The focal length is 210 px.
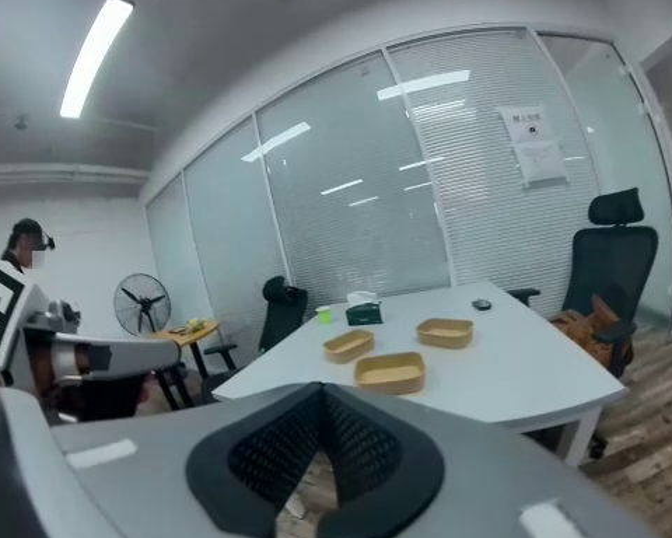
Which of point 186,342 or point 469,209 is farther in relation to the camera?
point 186,342

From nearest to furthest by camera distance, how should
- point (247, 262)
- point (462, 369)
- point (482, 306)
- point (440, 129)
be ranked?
point (462, 369)
point (482, 306)
point (440, 129)
point (247, 262)

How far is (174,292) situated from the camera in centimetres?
228.8

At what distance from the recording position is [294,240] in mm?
1506

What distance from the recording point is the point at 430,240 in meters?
1.181

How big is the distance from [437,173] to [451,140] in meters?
0.216

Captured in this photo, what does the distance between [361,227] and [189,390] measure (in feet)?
8.128

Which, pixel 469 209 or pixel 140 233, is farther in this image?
pixel 140 233

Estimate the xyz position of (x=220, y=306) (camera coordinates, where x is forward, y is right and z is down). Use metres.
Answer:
(1.932, -1.163, 0.366)

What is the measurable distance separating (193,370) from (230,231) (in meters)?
2.097

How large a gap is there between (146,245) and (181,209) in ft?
3.533

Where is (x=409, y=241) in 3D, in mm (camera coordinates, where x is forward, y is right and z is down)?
(1224, 435, -164)

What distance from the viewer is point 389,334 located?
0.735 meters

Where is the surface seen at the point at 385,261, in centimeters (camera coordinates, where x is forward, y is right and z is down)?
(129.0, 30.6, -4.9)

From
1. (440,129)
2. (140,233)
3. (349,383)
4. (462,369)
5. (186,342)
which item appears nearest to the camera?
(462,369)

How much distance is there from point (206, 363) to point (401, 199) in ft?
9.115

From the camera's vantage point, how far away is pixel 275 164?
1.477 m

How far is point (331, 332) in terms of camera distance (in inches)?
34.85

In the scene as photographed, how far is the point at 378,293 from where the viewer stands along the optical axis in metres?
1.329

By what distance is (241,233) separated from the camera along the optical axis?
1.687 metres

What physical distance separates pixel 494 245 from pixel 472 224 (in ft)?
0.572

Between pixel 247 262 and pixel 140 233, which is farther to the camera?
pixel 140 233

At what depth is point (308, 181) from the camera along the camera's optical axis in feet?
4.601
